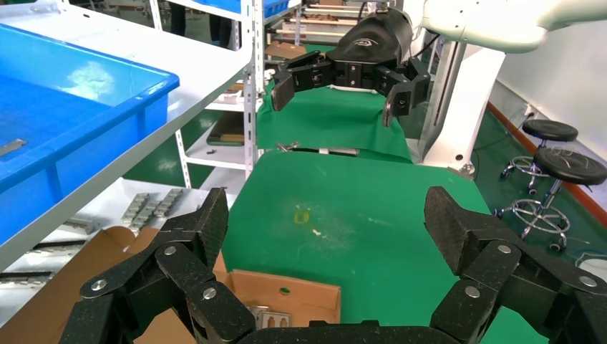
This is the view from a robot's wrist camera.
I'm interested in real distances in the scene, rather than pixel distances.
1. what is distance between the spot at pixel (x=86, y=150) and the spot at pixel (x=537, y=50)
3.71 m
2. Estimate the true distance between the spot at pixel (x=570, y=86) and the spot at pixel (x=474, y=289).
3.21 m
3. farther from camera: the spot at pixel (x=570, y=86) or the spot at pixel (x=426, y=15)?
The spot at pixel (x=570, y=86)
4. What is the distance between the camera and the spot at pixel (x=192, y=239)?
0.11 m
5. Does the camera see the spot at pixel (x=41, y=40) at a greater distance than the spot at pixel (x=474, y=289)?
Yes
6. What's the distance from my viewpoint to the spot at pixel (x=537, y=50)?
2.89 m
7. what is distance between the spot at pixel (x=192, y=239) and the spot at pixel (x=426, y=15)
0.56 m
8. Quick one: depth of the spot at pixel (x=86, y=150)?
0.29 m
